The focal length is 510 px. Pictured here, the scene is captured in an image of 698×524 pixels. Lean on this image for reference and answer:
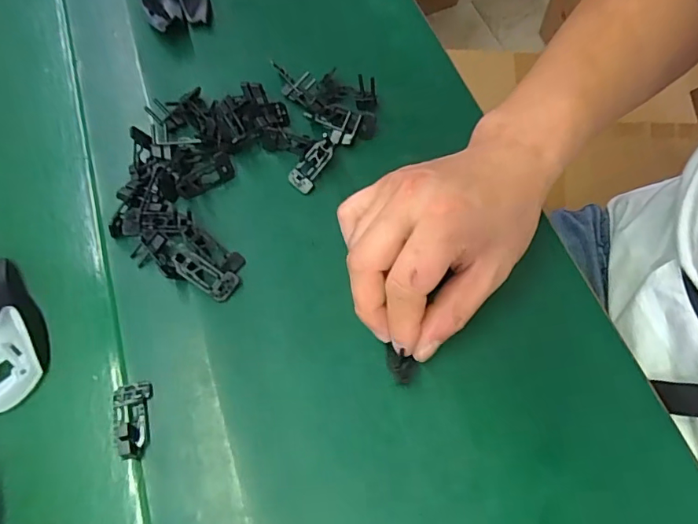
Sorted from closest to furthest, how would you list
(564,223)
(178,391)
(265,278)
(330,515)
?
(330,515) < (178,391) < (265,278) < (564,223)

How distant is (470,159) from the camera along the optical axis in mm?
307

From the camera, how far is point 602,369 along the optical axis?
309 millimetres

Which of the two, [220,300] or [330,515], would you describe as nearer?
[330,515]

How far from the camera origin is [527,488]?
28.2 centimetres

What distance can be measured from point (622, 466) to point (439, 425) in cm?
10.7

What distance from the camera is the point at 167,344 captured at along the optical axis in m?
0.321

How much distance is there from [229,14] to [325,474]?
1.270 feet

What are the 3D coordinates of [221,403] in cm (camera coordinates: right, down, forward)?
(-7.5, 8.3, 30.2)

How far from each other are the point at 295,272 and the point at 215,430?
0.362 feet

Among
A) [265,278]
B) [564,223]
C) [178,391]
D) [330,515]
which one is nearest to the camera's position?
[330,515]

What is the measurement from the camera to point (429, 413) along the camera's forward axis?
302 millimetres

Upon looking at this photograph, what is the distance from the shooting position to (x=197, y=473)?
0.938 ft

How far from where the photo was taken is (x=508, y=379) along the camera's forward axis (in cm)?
30.9

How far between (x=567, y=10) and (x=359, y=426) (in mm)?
1339

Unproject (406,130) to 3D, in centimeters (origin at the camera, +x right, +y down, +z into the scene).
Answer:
(4.5, -10.3, 39.5)

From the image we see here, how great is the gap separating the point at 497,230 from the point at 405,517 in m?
0.166

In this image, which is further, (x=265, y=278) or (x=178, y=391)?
(x=265, y=278)

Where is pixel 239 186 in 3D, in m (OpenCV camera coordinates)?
(-0.081, -0.056, 0.375)

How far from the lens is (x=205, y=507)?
0.913ft

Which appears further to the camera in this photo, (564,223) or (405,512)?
(564,223)

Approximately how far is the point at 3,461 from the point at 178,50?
0.327 metres

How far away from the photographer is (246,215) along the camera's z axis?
360 millimetres
